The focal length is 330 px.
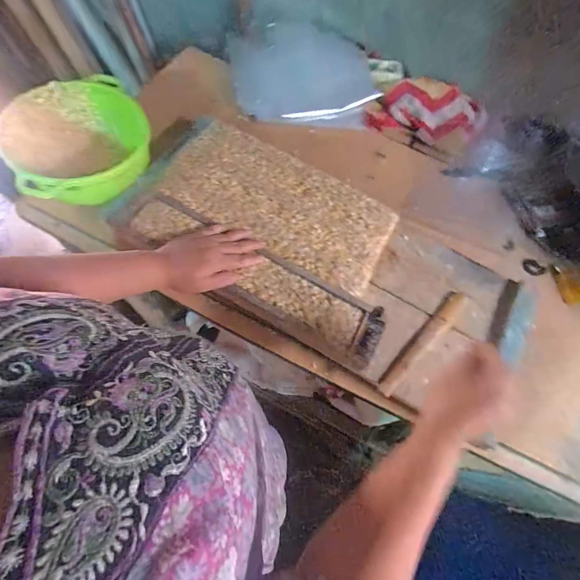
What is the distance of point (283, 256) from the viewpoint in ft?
1.660

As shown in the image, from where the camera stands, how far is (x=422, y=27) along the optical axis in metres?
0.788

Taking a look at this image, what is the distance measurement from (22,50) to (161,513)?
164.6 cm

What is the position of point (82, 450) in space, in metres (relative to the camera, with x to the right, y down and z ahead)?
(-0.108, 0.083, 0.174)

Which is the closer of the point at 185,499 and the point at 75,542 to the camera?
the point at 75,542

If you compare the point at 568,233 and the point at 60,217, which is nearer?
the point at 60,217

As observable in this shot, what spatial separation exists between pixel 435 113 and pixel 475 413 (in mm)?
686

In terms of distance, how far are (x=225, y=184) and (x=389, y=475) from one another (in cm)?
46.4

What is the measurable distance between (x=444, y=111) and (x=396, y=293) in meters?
0.490

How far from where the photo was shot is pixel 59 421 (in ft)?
0.585

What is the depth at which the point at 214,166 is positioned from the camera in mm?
551

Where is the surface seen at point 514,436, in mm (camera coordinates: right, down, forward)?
(341, 222, 494)

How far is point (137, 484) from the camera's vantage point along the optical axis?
0.571 ft

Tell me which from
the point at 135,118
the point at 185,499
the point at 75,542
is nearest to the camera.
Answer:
the point at 75,542

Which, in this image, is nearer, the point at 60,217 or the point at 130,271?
the point at 130,271

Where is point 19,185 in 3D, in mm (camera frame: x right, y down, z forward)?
(-377, -146, 469)

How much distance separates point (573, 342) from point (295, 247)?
20.49 inches

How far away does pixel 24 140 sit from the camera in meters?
0.540

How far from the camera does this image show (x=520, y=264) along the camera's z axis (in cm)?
63.0

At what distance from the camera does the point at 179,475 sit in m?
0.188

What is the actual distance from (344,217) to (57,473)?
48.5cm

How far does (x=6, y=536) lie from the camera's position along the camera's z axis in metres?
0.140

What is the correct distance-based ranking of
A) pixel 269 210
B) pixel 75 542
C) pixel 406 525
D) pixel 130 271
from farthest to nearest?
pixel 269 210, pixel 130 271, pixel 406 525, pixel 75 542
